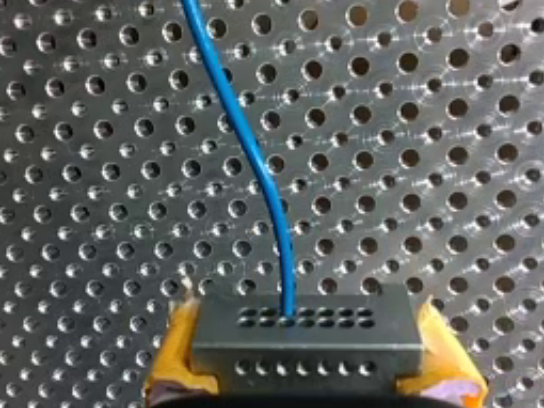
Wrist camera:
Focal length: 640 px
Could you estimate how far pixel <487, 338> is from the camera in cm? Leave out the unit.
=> 29.3
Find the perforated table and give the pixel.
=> <534, 176>
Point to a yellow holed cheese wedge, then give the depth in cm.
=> no yellow holed cheese wedge visible
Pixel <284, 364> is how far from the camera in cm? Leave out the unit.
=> 11.8
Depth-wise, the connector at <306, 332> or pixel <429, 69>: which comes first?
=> connector at <306, 332>
